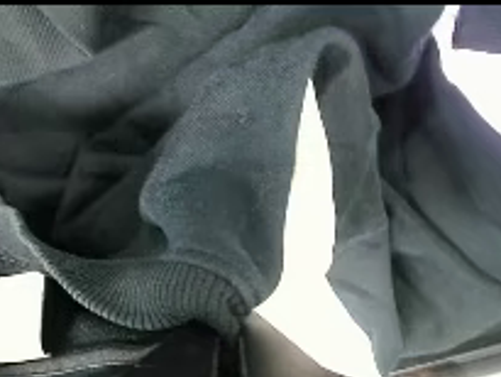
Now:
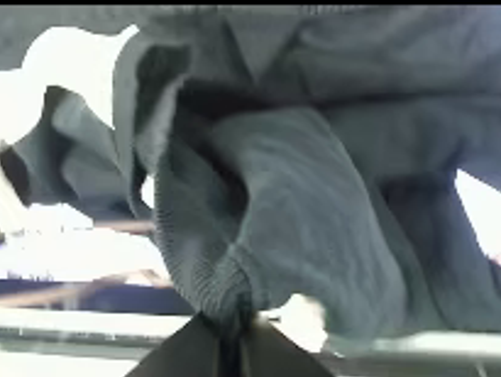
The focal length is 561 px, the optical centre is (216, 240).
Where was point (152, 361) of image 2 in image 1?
on the gripper
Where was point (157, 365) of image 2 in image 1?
on the gripper
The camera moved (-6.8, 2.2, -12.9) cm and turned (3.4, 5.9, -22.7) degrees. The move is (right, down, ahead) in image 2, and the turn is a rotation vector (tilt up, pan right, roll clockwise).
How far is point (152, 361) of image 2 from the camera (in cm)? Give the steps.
Same point in image 1: it moves with the camera, so can't triangulate
Depth ≈ 14.5 cm
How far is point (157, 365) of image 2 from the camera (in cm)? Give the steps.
Same point in image 1: it moves with the camera, so can't triangulate
Depth ≈ 14.0 cm
